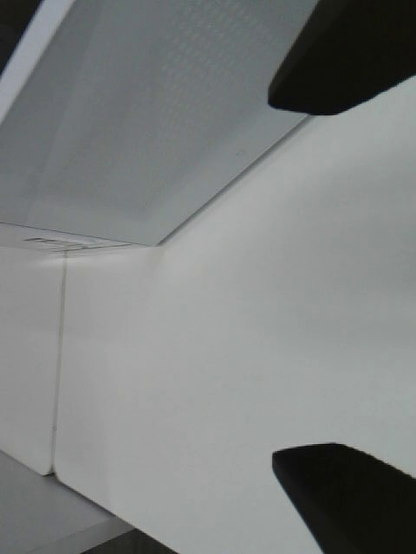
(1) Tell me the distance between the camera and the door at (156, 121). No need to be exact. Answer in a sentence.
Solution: That's 35 cm.
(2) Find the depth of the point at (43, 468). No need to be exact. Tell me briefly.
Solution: 70 cm or so.
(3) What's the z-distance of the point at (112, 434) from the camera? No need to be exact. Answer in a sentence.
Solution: I'd estimate 58 cm.
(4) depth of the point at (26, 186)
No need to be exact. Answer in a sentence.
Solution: The point at (26, 186) sits about 37 cm away.
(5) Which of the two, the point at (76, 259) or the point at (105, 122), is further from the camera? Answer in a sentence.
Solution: I think the point at (76, 259).
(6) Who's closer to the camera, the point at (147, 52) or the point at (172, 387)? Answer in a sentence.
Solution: The nearer one is the point at (147, 52).
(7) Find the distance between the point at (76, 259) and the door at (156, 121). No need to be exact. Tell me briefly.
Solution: About 37 cm, straight-line.
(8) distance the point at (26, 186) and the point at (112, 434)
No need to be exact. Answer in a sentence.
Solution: That's roughly 36 cm.
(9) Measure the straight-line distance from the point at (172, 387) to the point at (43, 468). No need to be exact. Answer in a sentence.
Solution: That's roughly 34 cm.
